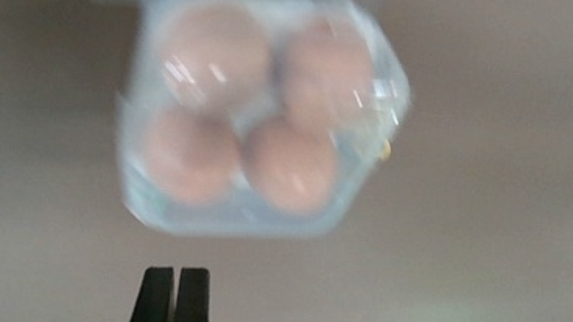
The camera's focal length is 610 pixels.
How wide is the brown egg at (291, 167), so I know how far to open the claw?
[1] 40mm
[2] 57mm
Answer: 1
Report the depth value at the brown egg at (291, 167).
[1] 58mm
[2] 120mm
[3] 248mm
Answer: 3
